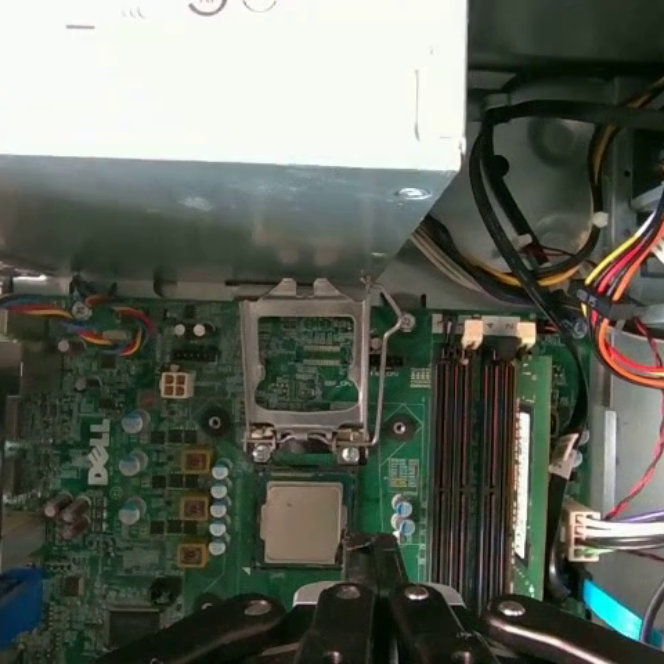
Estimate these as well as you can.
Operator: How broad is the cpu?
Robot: 1.3 inches
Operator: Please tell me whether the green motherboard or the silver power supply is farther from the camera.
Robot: the green motherboard
